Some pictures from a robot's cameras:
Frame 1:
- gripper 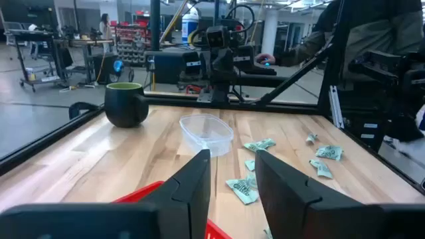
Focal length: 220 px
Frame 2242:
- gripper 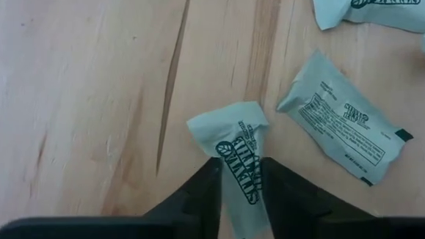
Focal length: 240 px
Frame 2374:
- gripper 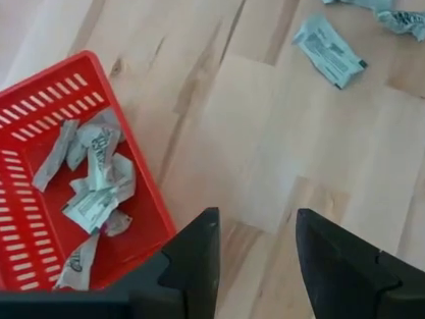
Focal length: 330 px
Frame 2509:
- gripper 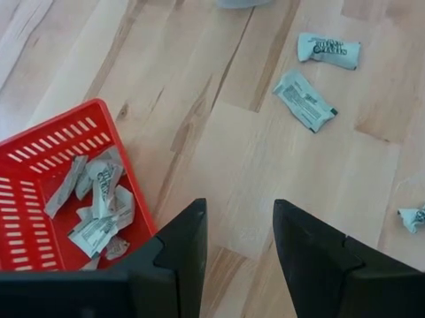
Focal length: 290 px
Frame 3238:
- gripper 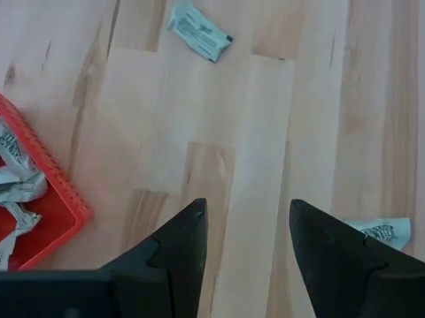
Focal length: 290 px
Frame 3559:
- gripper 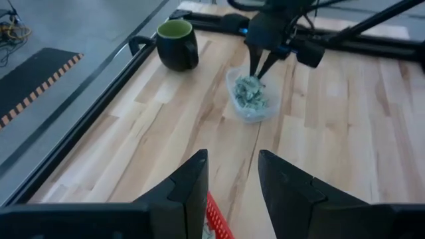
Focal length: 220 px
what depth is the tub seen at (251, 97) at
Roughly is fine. 0.49 m.
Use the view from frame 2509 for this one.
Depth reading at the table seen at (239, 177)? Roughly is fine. 0.26 m.
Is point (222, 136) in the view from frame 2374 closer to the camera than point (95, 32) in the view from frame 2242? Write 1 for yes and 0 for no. 0
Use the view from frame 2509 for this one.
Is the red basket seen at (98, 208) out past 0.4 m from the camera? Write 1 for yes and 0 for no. 0
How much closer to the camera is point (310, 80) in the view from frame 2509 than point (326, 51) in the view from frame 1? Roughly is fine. 0.40 m.
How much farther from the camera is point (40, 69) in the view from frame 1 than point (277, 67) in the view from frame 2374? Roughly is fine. 3.06 m.
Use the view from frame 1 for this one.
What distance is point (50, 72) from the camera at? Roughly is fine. 3.44 m.
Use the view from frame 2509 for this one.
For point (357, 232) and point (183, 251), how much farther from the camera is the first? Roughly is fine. 0.17 m.
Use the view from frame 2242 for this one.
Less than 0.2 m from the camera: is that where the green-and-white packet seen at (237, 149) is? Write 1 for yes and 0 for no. 1
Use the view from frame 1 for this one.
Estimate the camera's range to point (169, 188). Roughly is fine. 0.07 m.
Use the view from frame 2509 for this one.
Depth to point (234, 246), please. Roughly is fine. 0.24 m.
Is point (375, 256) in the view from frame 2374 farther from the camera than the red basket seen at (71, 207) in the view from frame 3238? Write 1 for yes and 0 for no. 0
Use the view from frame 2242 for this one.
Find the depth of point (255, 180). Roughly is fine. 0.10 m.
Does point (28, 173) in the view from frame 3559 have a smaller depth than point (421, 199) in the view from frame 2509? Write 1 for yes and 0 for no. 0
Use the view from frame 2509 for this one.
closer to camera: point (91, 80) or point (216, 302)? Point (216, 302).
